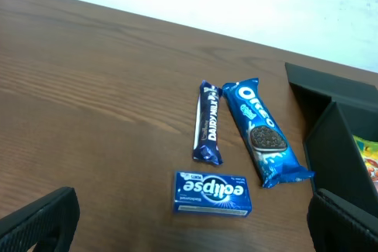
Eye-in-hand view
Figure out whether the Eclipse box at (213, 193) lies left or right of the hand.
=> right
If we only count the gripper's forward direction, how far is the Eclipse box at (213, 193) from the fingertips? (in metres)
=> 0.116
